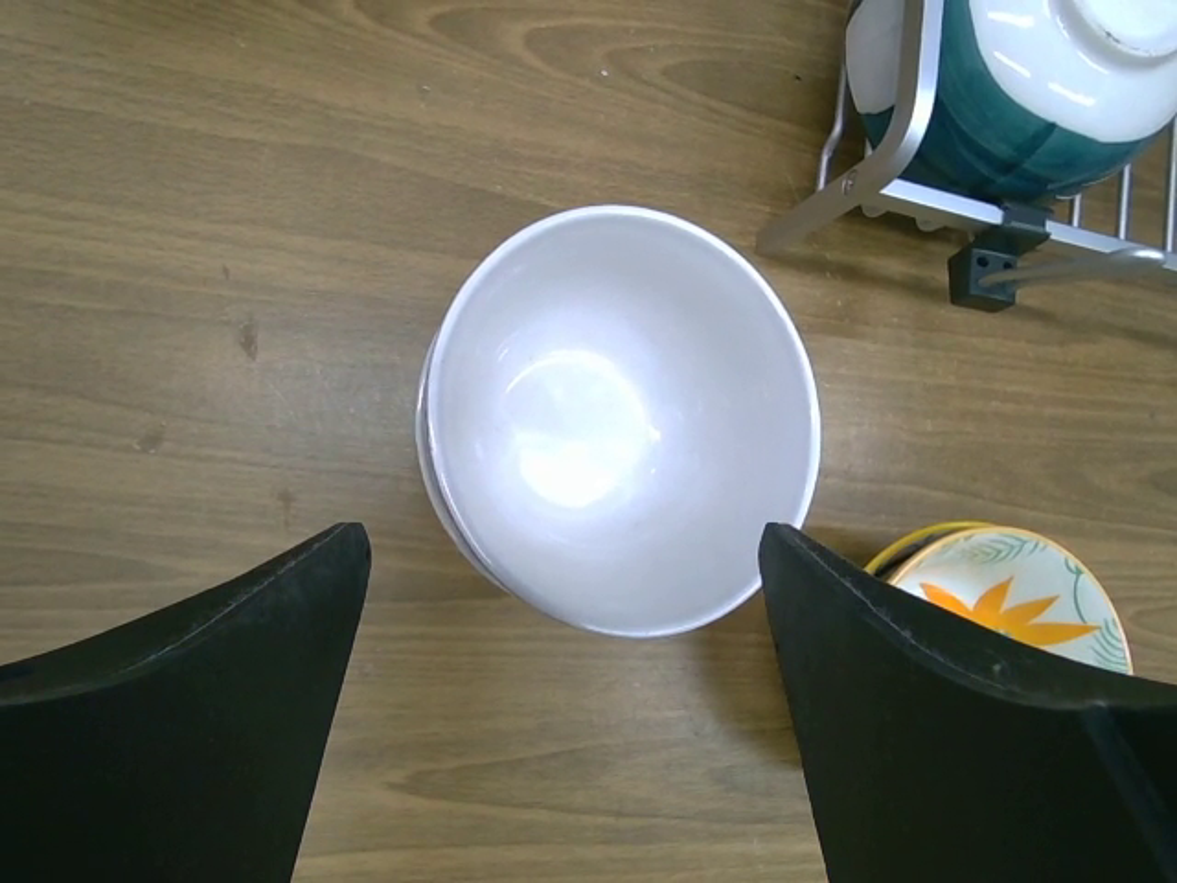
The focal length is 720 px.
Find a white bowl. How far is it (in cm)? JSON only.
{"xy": [618, 431], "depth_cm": 24.9}
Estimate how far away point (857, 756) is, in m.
0.097
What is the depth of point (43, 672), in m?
0.075
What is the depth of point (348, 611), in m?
0.139
